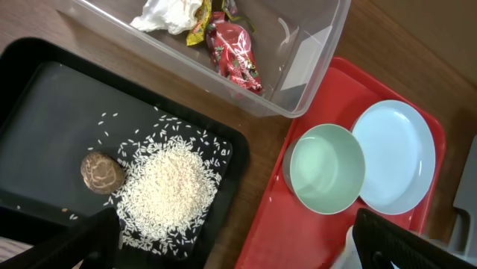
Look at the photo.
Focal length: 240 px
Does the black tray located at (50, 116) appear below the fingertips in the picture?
Nope.
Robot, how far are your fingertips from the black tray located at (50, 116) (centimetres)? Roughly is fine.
About 28 cm.
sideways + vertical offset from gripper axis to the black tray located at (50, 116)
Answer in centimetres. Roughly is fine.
In the gripper frame, pointing the fingers straight at the black tray located at (50, 116) calls for a shift of 21 cm to the left and 3 cm down.
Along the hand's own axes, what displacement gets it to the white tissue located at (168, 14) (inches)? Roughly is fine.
You'd move 3 in to the left, 3 in up and 10 in forward.
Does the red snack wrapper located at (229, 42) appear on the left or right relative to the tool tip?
I'd say left.
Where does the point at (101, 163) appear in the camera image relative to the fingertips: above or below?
In the camera image, the point at (101, 163) is above the fingertips.
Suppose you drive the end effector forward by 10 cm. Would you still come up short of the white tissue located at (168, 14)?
Yep.
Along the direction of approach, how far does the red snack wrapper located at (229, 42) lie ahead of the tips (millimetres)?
I'd say 251 mm.
